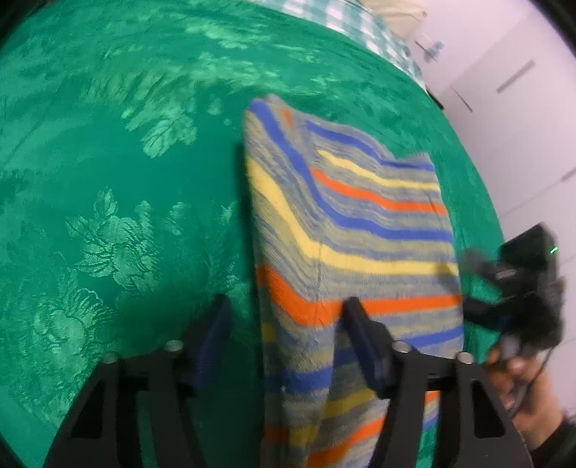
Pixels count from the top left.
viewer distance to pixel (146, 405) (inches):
2.4
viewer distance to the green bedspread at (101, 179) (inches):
3.3
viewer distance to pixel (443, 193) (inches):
10.2
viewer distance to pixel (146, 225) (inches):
3.5
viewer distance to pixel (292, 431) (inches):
2.8
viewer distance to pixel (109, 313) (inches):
2.7
